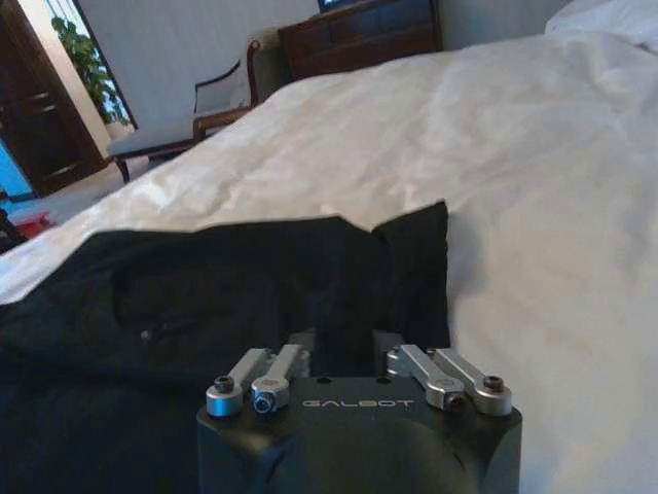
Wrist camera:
### Is the gap between the camera and the spot at (160, 21) smaller than 2 metres?
no

### How far is the spot at (551, 385) located from the spot at (230, 106) (meters)?
3.58

### Can you estimate how far the spot at (593, 71) is from the spot at (118, 27) (meters)?
4.40

### Which one is deeper in the image, the spot at (599, 285) or the spot at (230, 106)?
spot at (230, 106)

### Which one is closer to the lens, the spot at (118, 27) or the spot at (593, 71), in this image?
spot at (593, 71)

### Depth of the spot at (231, 36) from the viewer (meters)?
3.59

### Give the 3D distance separating the spot at (231, 36) and the spot at (599, 285). Report lengths in meters.
3.98

